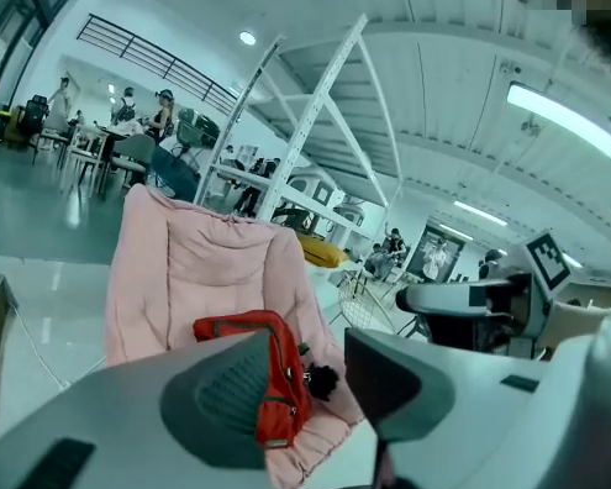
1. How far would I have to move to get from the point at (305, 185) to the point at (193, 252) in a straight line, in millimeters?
Around 817 millimeters, point to point.
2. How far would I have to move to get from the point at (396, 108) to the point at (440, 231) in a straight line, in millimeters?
Around 3952 millimeters, point to point.
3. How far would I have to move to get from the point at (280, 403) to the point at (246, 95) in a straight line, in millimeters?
Around 1365 millimeters, point to point.
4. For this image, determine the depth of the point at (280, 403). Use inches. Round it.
About 15 inches.
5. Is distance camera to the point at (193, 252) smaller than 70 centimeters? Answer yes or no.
Yes.
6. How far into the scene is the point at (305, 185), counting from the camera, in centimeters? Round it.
Estimated at 112 centimeters.
